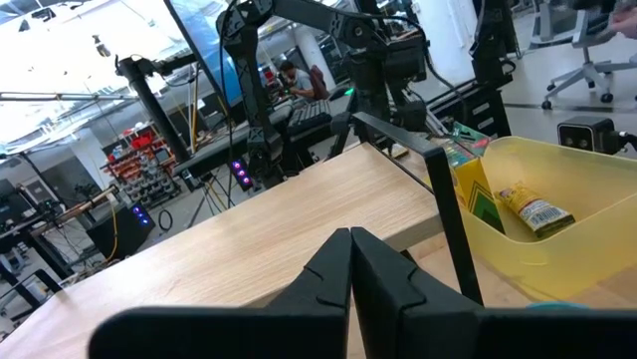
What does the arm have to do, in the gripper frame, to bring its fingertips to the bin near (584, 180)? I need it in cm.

22.8 to the right / 4.2 down / 17.7 forward

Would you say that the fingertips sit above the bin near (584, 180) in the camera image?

no

